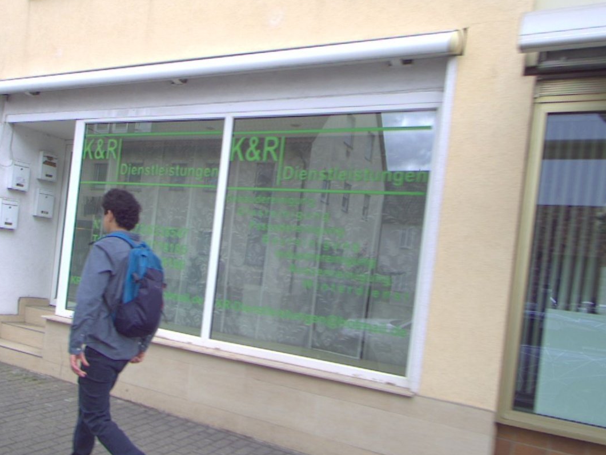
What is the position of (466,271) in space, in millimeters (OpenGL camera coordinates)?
(1085, -291, -3925)

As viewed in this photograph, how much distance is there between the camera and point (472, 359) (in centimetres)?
382

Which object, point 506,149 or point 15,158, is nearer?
point 506,149

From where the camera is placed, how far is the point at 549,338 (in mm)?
3766

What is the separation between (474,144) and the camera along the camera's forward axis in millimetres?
4016

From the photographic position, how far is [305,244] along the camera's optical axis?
546 centimetres

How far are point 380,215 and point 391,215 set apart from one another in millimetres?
104

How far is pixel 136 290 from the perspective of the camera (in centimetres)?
299

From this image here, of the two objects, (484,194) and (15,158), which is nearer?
(484,194)

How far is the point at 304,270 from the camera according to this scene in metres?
4.78

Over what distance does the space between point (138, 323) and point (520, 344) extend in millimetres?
2443

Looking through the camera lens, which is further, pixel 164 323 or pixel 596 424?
pixel 596 424

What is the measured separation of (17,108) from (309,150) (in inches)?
134

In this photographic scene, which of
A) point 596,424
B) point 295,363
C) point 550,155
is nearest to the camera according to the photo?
point 596,424

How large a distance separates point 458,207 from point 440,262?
15.0 inches

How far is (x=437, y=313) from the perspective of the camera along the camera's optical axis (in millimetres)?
3940

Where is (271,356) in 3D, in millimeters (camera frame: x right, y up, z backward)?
(-255, -1011, -4517)

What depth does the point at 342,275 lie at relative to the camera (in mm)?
4831

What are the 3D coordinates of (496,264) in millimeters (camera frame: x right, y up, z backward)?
(1252, -240, -3844)

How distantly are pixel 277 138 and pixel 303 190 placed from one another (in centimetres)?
48

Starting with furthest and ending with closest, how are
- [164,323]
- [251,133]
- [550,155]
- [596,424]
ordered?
[251,133]
[550,155]
[596,424]
[164,323]

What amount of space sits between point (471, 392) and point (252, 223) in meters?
2.76

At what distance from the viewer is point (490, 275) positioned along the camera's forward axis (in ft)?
12.7
